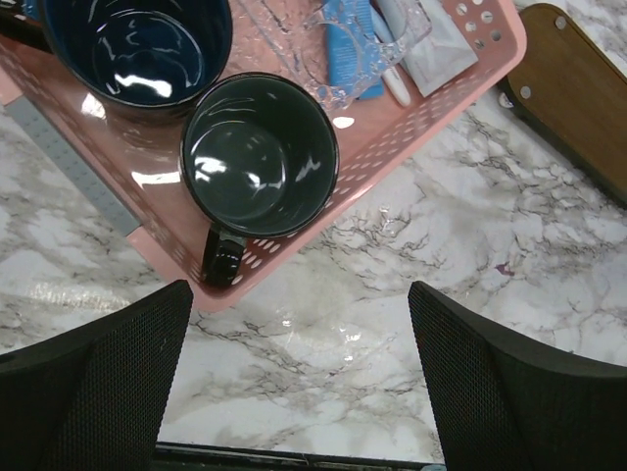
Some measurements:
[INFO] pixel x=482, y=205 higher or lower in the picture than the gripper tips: Higher.
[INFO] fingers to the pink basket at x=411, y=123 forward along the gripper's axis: 0.175 m.
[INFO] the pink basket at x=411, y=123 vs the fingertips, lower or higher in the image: Higher.
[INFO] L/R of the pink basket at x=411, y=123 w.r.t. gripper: Right.
